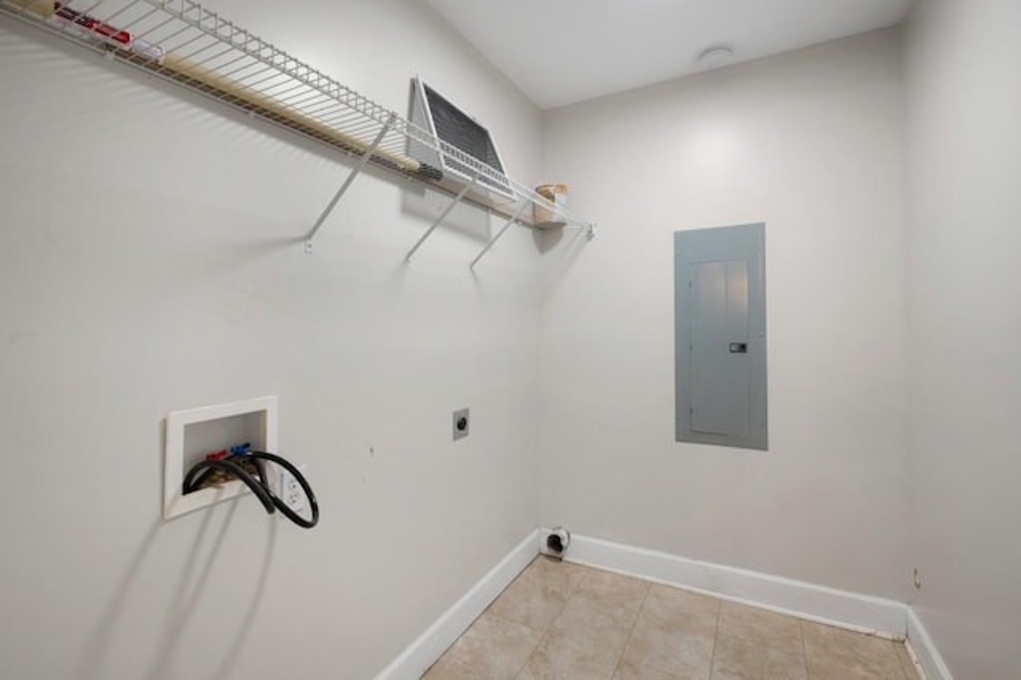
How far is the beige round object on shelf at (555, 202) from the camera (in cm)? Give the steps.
Edges: (550, 183), (550, 227)
Real size ≈ 22.7 cm
Size in pixels = 227 - 183 = 44 px
Focal length ≈ 470 px
Distance from the camera = focal length × real size / size in pixels = 470 × 22.7 / 44 = 242.5 cm
